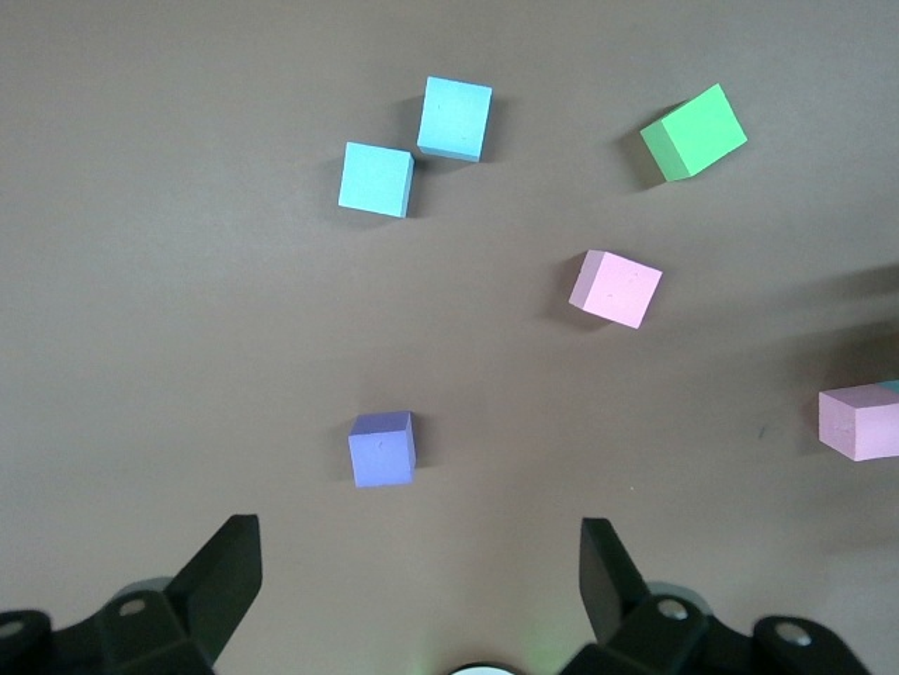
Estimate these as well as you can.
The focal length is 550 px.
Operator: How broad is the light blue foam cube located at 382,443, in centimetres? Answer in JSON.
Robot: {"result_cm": 6.6}
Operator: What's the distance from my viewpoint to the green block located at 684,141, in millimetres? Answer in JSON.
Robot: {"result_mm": 499}
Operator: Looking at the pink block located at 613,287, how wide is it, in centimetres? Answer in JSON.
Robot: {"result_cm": 7.4}
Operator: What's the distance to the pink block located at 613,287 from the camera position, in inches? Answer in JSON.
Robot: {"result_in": 20.7}
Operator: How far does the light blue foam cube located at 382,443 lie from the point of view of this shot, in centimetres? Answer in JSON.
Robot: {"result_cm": 56.5}
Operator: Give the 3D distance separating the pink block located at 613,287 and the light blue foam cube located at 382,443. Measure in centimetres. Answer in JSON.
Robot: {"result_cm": 28.0}
